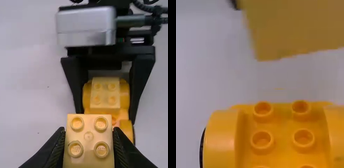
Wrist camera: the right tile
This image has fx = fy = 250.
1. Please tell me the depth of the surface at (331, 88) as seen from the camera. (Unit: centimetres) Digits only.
14.3
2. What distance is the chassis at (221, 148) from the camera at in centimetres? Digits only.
8.2
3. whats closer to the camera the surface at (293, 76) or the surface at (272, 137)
surface at (272, 137)
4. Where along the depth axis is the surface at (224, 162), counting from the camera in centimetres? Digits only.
8.1
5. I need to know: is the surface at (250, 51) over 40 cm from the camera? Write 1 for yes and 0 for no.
0
